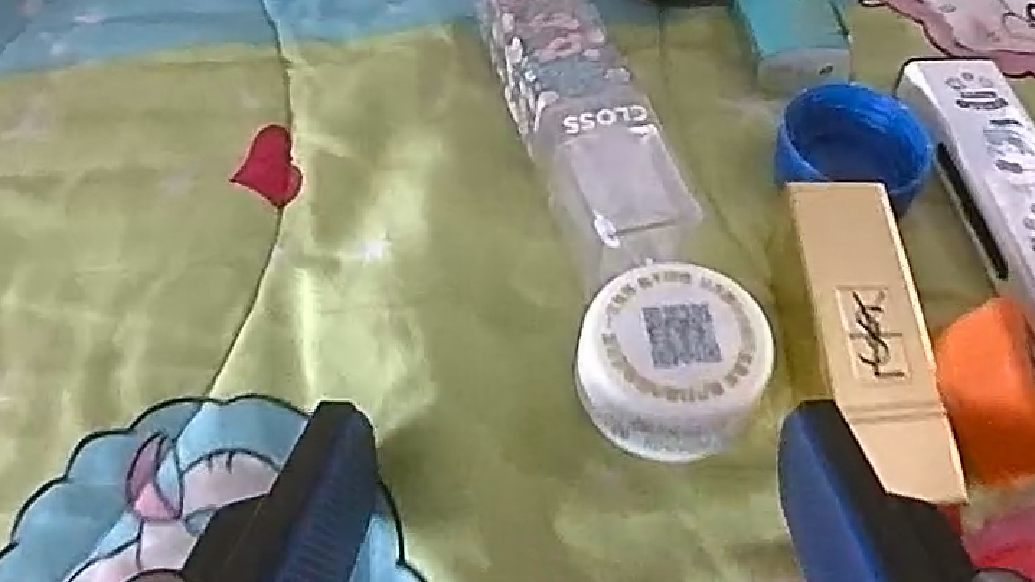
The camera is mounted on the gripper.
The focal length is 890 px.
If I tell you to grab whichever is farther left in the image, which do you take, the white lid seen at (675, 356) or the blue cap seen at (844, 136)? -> The white lid
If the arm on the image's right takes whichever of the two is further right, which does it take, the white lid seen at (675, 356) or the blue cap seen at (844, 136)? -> The blue cap
